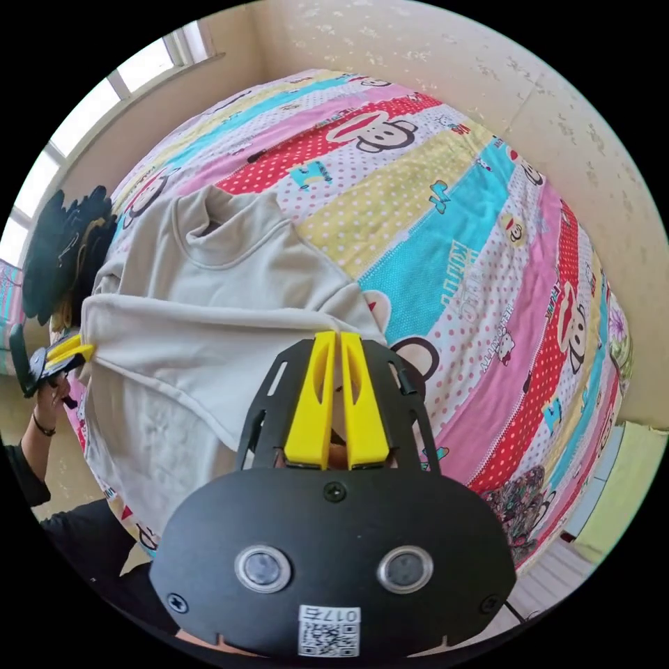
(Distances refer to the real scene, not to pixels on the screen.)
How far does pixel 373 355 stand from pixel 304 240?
198 millimetres

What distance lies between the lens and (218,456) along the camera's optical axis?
20.1 cm

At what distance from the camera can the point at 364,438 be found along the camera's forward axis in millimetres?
64

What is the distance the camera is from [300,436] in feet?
0.211

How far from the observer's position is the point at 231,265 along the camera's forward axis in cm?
22.2

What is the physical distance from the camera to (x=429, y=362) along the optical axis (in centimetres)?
23.5

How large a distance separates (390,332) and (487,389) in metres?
0.186

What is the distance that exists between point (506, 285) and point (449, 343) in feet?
0.583

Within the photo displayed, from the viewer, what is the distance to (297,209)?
0.833ft

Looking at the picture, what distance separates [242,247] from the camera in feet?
0.726

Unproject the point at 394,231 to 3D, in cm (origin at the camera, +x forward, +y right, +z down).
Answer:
(25.4, 9.0, -16.2)

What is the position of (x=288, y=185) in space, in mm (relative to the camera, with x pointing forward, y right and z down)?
(263, -77, -262)

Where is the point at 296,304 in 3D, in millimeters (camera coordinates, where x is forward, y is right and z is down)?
(217, -42, -41)

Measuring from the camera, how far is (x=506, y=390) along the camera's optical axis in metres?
0.239

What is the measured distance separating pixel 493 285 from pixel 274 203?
1.181 feet

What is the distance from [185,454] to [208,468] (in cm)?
4.9

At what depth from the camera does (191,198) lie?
196mm

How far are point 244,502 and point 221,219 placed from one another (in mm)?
339
